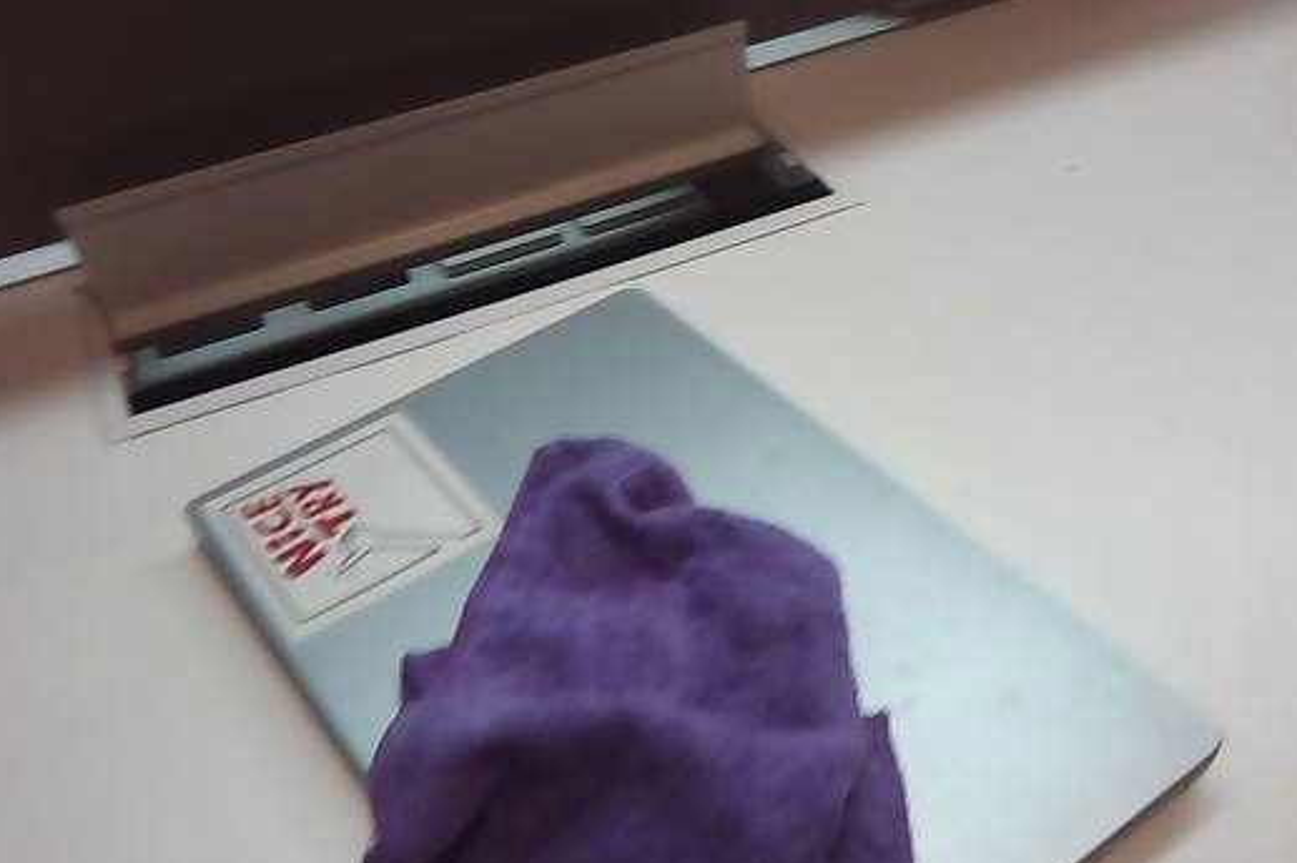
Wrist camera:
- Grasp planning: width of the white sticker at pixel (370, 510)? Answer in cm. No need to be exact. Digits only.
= 9
